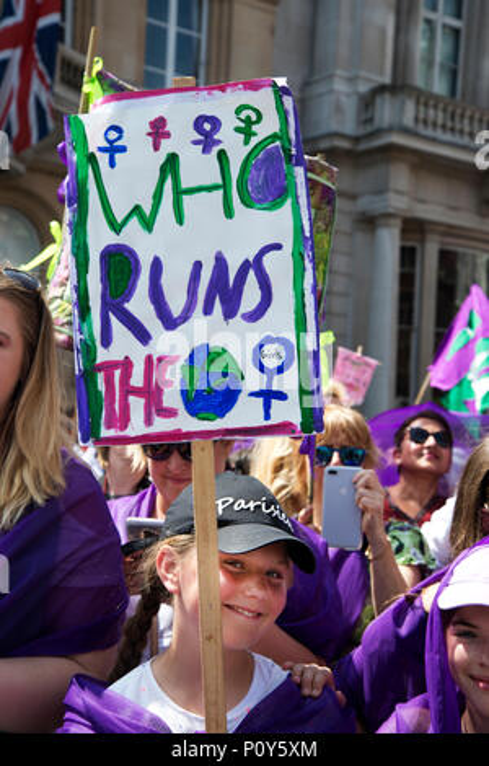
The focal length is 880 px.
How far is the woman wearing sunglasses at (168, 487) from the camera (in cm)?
243.2
